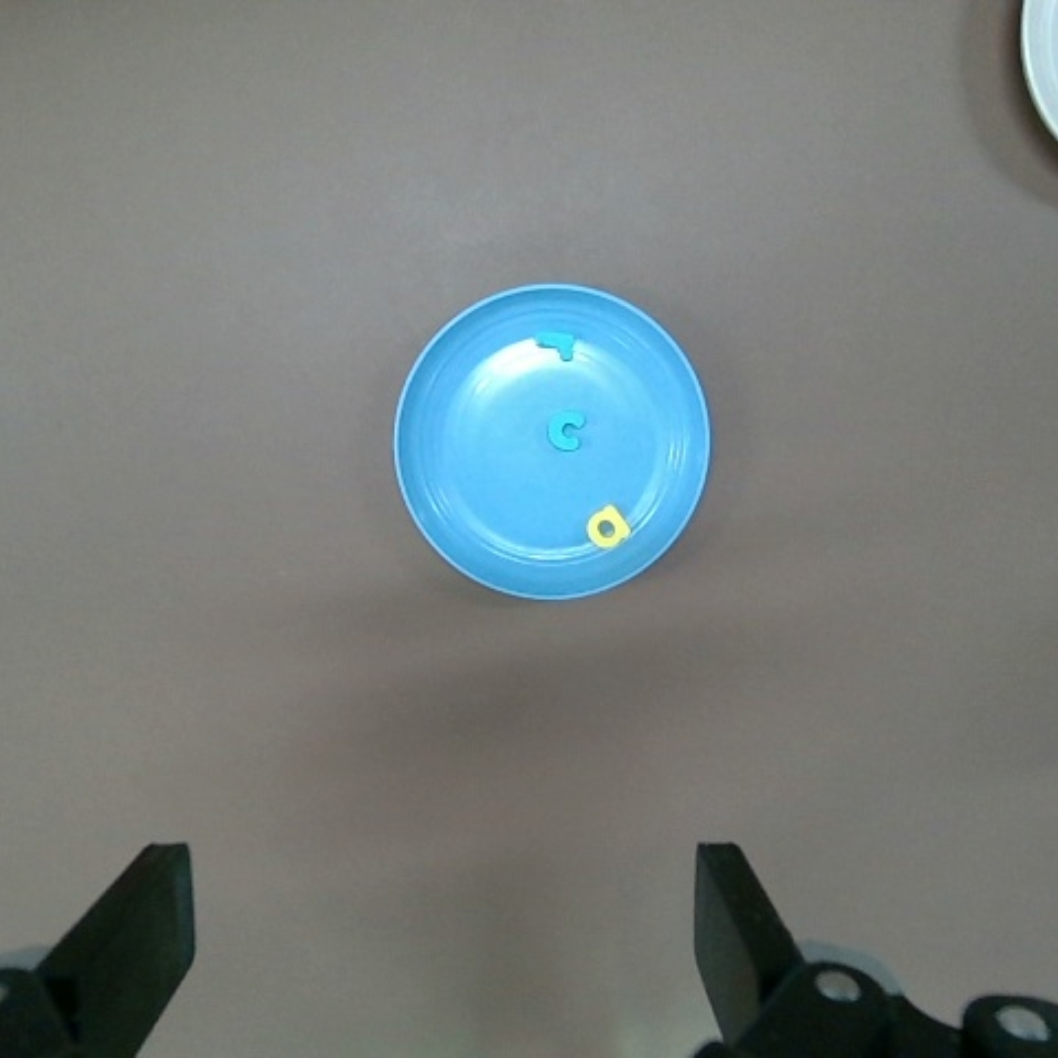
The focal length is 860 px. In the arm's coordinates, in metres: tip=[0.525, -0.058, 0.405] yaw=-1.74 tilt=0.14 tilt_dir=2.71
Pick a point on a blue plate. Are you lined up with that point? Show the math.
Blue plate: pixel (483, 474)
Where the gripper would land: (506, 498)
Error right in the image ≈ -0.015 m
Error up in the image ≈ 0.016 m
Image right, in the arm's axes = (cos(yaw), sin(yaw)) = (cos(-1.74), sin(-1.74)) = (-0.168, -0.986)
Image up, in the arm's axes = (-sin(yaw), cos(yaw)) = (0.986, -0.168)
Move = error right · image right + error up · image up = -0.015 · (-0.168, -0.986) + 0.016 · (0.986, -0.168) = (0.018, 0.012) m
Goal = tip + move = (0.525, -0.058) + (0.018, 0.012) = (0.543, -0.046) m
Distance to move = √(0.018² + 0.012²) = 0.022 m
Lined up (within 0.02 m)? 0.022 ≥ 0.02, so no
